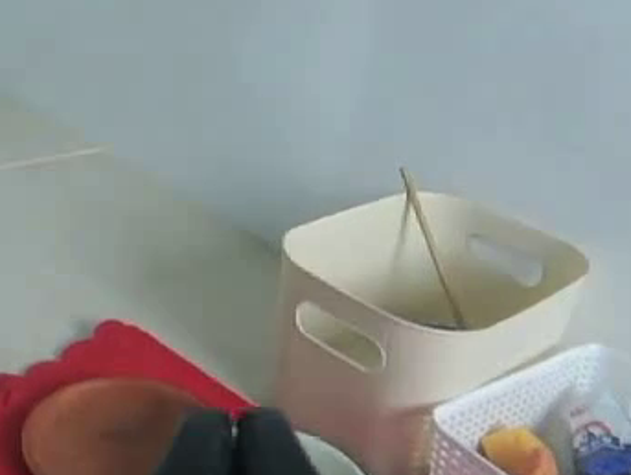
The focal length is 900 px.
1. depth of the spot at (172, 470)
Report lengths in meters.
Maybe 0.097 meters.
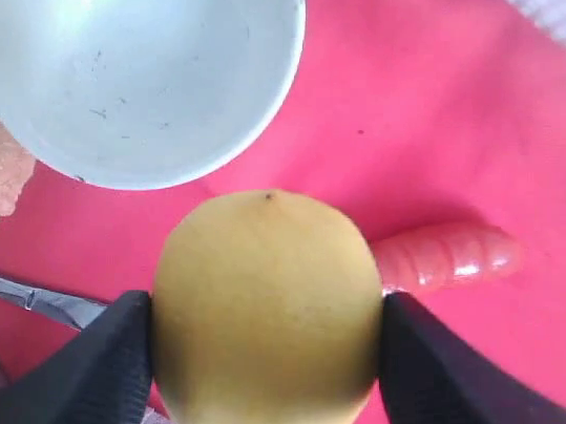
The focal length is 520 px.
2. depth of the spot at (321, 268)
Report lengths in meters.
Maybe 0.107 meters.
